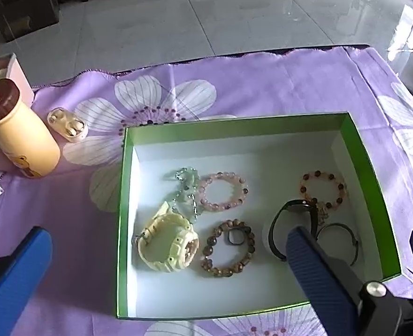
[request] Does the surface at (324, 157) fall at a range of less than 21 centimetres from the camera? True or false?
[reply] False
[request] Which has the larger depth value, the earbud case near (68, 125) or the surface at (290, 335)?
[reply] The earbud case near (68, 125)
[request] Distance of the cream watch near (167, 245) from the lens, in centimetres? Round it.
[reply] 29 centimetres
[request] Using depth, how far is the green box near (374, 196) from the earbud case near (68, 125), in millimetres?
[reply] 414 millimetres
